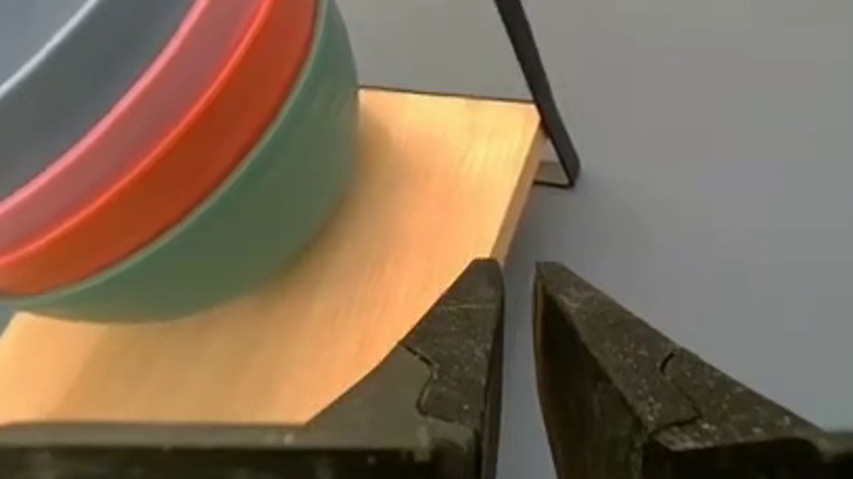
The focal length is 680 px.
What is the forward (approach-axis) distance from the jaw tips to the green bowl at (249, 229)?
Roughly 6.5 cm ahead of the tips.
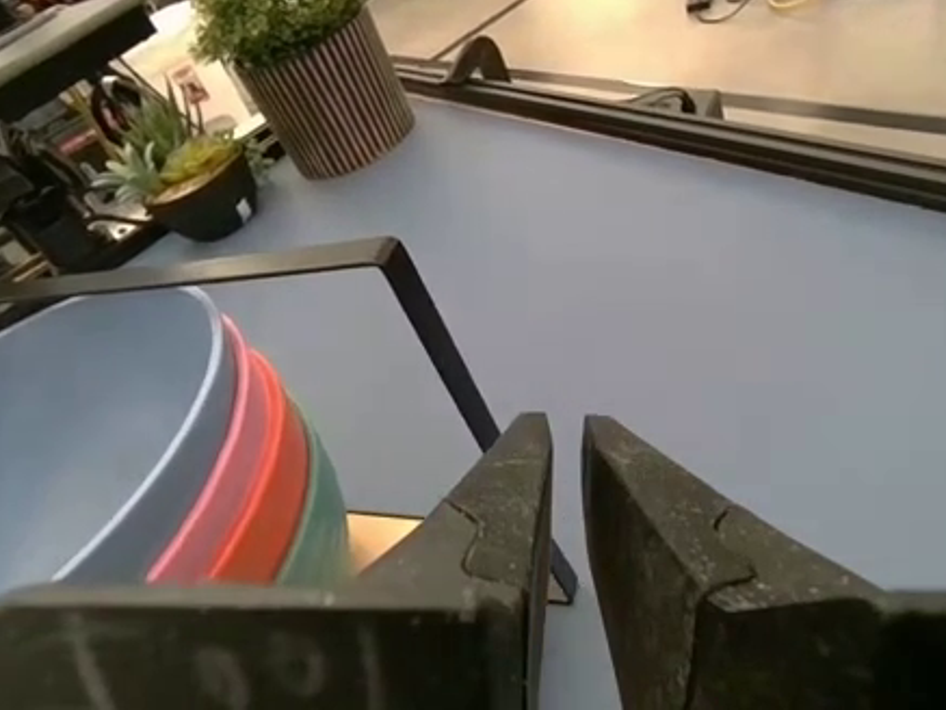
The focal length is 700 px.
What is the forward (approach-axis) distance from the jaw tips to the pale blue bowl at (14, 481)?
Roughly 11.8 cm ahead of the tips.
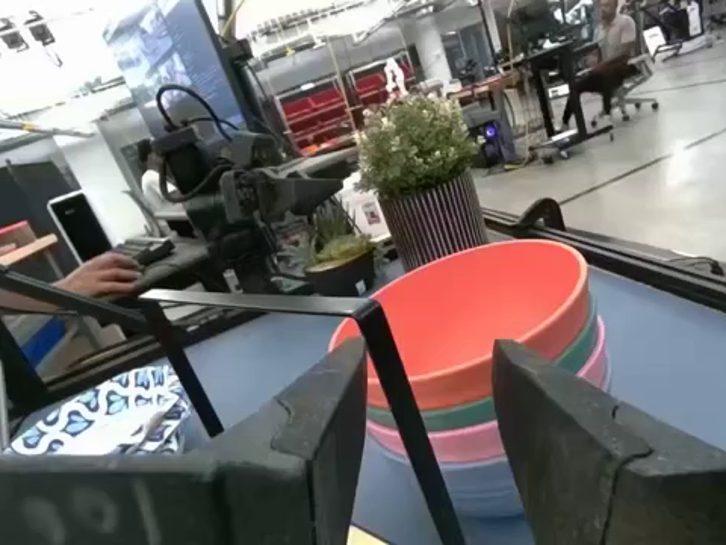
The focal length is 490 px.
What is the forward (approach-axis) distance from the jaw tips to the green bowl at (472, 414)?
Roughly 9.2 cm ahead of the tips.
